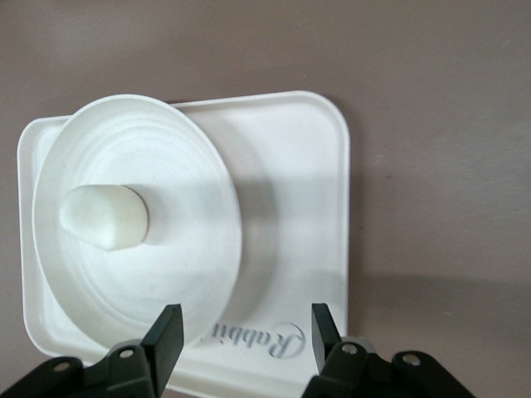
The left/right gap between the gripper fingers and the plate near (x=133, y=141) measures 9.9 cm to the left.
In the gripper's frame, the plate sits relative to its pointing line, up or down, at 9.6 cm up.
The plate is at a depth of 26.5 cm.
